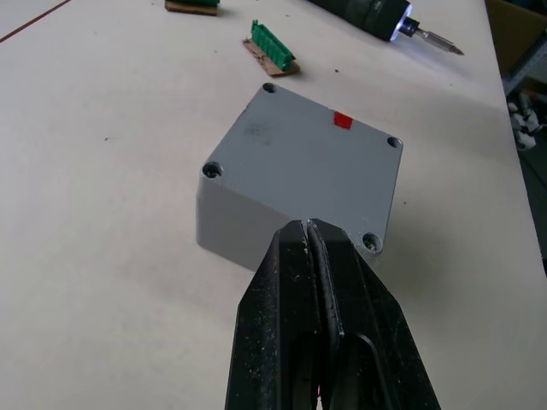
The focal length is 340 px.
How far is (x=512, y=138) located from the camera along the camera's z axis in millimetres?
290

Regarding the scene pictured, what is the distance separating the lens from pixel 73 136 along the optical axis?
19.0 cm

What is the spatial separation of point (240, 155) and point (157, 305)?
0.252ft

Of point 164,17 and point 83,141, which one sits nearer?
point 83,141

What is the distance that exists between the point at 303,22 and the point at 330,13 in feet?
0.14

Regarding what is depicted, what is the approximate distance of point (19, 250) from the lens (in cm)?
15.0

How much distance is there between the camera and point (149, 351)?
0.459ft

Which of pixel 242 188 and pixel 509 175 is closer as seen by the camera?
pixel 242 188

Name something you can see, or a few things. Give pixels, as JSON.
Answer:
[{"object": "electric screwdriver", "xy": [368, 9]}]

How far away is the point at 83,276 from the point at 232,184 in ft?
0.27

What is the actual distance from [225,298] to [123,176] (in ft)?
0.29

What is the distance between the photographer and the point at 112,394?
12.9cm

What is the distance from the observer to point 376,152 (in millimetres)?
160

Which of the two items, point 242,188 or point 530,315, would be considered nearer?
point 242,188

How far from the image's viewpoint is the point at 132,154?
19.2cm

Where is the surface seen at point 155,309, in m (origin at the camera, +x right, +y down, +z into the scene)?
(-0.053, 0.047, 0.149)

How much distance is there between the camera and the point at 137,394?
131 mm

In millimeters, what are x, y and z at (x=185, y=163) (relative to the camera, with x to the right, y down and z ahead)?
(-52, -24, 197)
